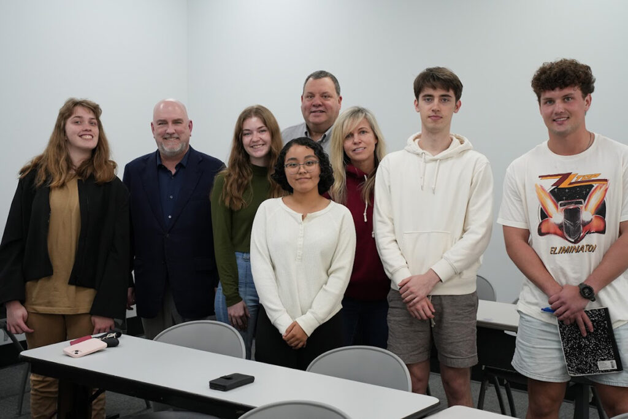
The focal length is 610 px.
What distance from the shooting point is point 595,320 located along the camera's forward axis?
238 centimetres

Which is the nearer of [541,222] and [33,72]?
[541,222]

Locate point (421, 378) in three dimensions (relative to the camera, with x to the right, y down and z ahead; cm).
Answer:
(48, 75, 267)

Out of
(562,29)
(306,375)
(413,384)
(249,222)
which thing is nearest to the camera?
(306,375)

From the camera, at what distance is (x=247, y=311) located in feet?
10.3

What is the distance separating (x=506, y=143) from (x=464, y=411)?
324 centimetres

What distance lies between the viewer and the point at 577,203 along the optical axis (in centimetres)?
245

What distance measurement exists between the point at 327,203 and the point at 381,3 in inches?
119

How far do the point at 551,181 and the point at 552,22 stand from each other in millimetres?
2462

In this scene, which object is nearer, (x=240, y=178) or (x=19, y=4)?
(x=240, y=178)

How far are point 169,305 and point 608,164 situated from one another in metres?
2.33

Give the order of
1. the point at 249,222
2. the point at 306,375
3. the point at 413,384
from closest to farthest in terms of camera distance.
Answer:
1. the point at 306,375
2. the point at 413,384
3. the point at 249,222

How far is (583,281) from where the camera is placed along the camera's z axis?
2.43 metres

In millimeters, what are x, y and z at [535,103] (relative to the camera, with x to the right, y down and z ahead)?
(1657, -795, 4535)

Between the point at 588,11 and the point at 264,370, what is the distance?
11.8 ft

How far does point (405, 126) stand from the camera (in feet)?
17.1

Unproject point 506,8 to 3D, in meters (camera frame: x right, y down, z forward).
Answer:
(1.48, -1.55, 4.66)

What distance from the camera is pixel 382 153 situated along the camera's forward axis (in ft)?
10.3

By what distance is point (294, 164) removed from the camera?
9.29 feet

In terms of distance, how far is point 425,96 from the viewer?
8.99 ft

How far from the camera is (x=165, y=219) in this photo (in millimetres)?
3363

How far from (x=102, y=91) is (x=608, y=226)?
4.70m

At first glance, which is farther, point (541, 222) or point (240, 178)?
point (240, 178)
